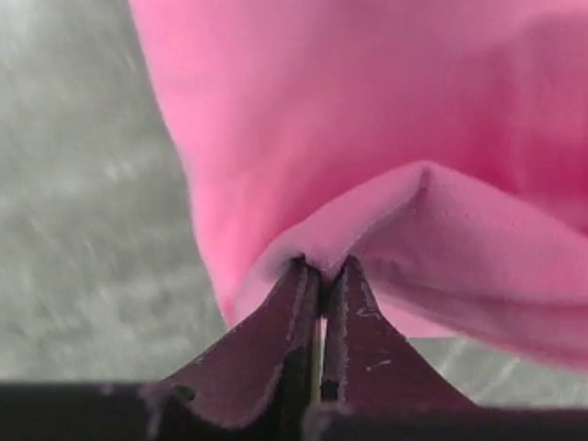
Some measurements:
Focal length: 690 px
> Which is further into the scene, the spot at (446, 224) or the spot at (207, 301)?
That would be the spot at (207, 301).
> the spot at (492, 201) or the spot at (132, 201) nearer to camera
The spot at (492, 201) is nearer the lens.
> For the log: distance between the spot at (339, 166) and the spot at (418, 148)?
Roughly 2.1 centimetres in a straight line.
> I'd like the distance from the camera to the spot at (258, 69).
Its depth is about 15.9 centimetres.
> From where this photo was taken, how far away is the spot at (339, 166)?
17.5 centimetres or so.
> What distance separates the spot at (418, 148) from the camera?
The depth is 17.6 centimetres.
